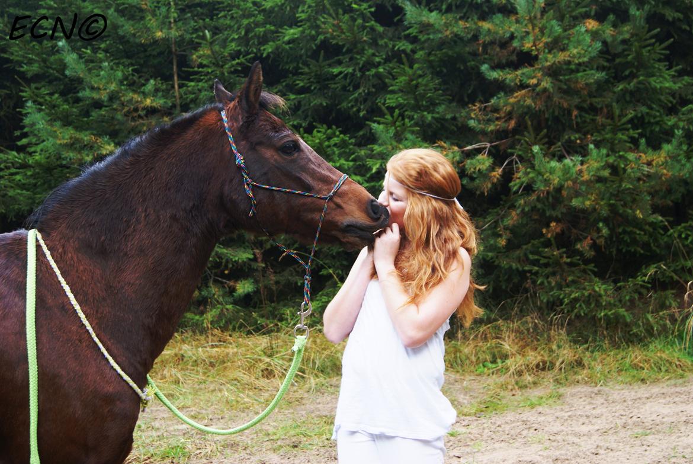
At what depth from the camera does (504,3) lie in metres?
6.59

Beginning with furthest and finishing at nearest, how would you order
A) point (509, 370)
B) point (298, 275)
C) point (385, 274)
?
point (298, 275) > point (509, 370) > point (385, 274)

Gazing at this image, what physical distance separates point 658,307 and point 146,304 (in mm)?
5721

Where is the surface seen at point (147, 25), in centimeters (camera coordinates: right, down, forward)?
(-217, -225, 675)

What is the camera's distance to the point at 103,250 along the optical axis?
7.36 ft

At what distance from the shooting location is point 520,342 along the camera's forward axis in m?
6.21

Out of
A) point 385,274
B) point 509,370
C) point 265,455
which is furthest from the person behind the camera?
point 509,370

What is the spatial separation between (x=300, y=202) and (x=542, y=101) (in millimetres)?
4417

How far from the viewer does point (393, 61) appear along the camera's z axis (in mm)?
6801

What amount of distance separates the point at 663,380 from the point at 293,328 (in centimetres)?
357

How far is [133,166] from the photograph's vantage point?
2361 millimetres

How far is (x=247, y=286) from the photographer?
6.65 metres

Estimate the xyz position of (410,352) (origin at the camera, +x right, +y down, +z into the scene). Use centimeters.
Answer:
(22, 41, 213)

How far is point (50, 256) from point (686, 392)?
17.1 ft

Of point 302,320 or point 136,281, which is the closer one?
point 136,281

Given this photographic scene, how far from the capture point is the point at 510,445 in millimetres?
4418

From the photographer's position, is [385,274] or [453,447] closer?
[385,274]

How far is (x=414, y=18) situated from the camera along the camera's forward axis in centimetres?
628

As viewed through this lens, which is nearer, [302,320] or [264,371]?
[302,320]

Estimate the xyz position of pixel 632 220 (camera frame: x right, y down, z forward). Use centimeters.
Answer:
(280, -11, 607)

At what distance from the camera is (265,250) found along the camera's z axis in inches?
285

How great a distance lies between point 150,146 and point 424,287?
1.19 metres

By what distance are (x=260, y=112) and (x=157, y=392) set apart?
117 cm
